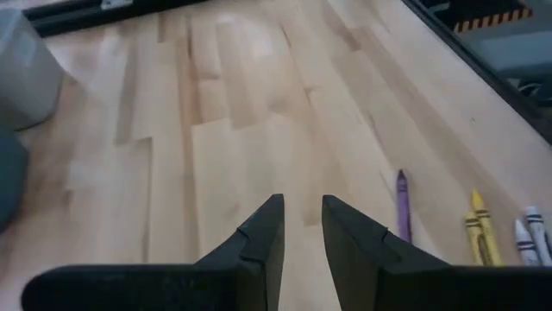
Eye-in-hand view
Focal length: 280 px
Work out how far pixel (362, 139) is from the camera's viewpoint.
Options: 27 centimetres | 19 centimetres | 13 centimetres
Answer: 27 centimetres
Using depth, how far is pixel (438, 66) from pixel (21, 210)?
Options: 23 centimetres | 92 centimetres | 46 centimetres | 185 centimetres
Answer: 46 centimetres
depth from camera for pixel (348, 260)
Options: 25 centimetres | 14 centimetres | 45 centimetres | 7 centimetres
Answer: 7 centimetres
